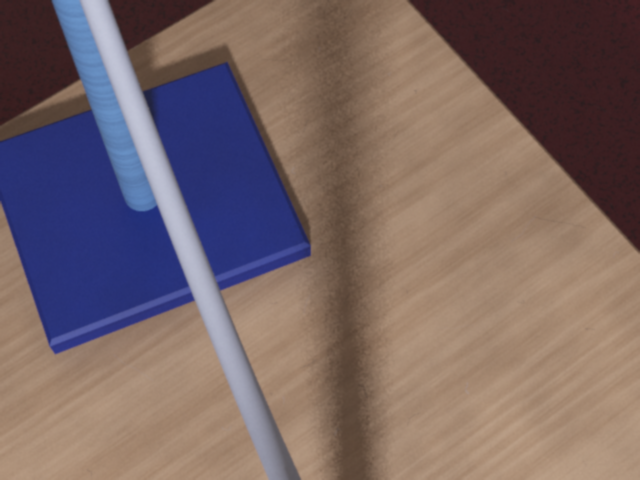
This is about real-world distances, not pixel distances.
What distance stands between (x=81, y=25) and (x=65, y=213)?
0.144 metres

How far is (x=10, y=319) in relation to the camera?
18.63 inches

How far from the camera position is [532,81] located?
130.5 cm

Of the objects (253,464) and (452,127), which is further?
(452,127)

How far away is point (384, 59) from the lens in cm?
52.7

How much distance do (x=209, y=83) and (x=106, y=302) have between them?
114 millimetres

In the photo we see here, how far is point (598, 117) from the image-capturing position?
1.286m

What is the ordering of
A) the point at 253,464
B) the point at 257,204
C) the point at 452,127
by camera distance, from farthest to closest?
the point at 452,127, the point at 257,204, the point at 253,464

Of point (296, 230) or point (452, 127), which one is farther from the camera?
point (452, 127)

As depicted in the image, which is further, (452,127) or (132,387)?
(452,127)

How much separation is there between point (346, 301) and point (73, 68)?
36.05 inches

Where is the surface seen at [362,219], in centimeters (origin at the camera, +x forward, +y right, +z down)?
(49.3, 1.9, -0.9)

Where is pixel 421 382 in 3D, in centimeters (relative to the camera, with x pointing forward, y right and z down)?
(46.3, 4.3, 6.0)

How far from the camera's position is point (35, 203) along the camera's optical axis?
47.9 cm

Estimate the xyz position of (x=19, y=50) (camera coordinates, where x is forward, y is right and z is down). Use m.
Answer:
(1.318, -0.362, -0.228)

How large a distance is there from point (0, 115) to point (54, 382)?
0.886 metres

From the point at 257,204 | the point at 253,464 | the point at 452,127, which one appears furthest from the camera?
the point at 452,127

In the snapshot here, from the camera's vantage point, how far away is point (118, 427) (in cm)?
45.5

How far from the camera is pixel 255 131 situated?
1.620ft

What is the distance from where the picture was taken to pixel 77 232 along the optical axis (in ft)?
1.553

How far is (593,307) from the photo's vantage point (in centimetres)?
47.7

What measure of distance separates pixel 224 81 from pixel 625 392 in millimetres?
225
